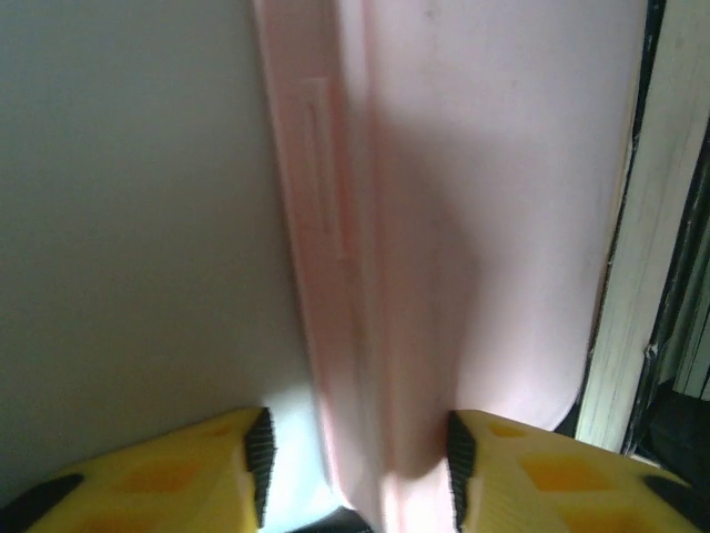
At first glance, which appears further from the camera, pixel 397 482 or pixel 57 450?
pixel 397 482

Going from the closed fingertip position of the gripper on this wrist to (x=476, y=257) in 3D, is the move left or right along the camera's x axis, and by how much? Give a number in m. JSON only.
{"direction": "right", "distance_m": 0.024}

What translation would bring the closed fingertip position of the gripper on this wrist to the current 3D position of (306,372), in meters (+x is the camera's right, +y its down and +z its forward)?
(-0.011, -0.014, -0.006)

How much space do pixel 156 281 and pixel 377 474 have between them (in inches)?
2.19

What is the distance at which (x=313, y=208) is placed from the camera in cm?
7.2

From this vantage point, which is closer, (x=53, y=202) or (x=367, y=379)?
(x=53, y=202)

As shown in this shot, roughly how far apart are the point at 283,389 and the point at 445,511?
50mm

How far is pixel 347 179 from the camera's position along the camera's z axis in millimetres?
66

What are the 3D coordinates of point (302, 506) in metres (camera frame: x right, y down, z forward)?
(-0.011, 0.054, 0.098)

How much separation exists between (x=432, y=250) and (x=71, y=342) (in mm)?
59

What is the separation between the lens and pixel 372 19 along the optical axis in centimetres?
5.7

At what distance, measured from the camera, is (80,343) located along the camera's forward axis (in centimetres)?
6.2

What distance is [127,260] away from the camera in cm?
6.3

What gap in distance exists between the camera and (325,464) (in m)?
0.098

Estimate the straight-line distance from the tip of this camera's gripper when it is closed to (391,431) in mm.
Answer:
14

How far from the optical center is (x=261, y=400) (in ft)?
0.274

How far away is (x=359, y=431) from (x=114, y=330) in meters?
0.048

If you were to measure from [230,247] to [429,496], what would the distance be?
0.068m

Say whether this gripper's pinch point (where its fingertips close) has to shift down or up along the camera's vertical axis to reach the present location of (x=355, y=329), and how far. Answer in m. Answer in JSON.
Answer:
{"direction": "up", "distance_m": 0.024}

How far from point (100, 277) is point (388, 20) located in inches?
2.11

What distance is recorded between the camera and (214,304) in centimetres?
7.3

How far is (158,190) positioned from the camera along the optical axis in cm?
6.3

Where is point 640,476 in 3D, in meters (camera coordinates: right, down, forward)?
(0.042, 0.030, 0.063)

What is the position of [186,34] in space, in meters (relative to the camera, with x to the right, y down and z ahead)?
(-0.024, -0.033, 0.062)

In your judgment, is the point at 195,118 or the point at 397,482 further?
the point at 397,482
